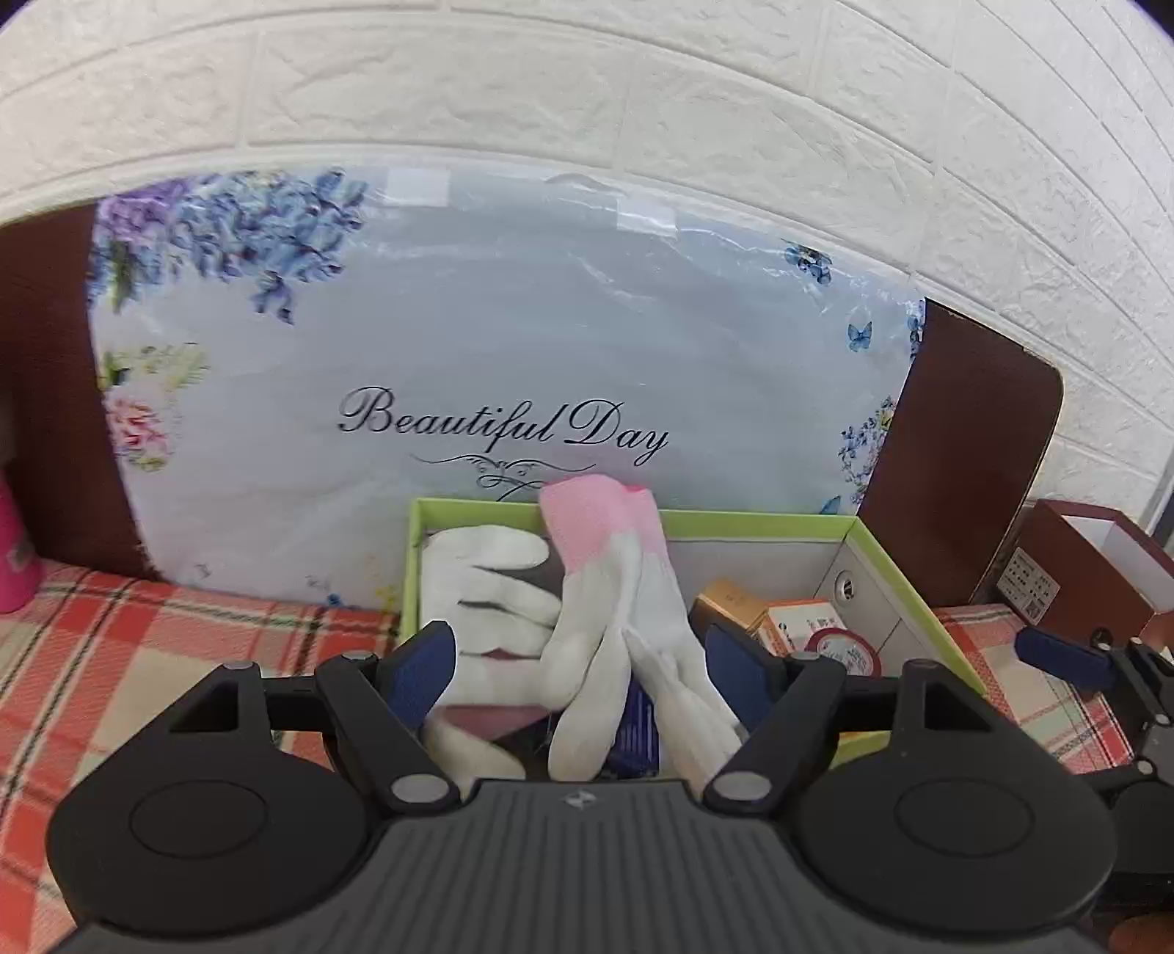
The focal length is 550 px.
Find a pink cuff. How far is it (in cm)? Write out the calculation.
Position in the image: (585, 511)
Edges: (549, 532), (627, 503)
Apparent size = sqrt((627 - 549)**2 + (532 - 503)**2) = 83 px
Physical size ~ 4.1 cm
Depth = focal length * physical size / apparent size = 550 * 4.1 / 83 = 27.2 cm
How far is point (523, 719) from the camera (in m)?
0.207
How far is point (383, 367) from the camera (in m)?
0.249
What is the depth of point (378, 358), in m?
0.246
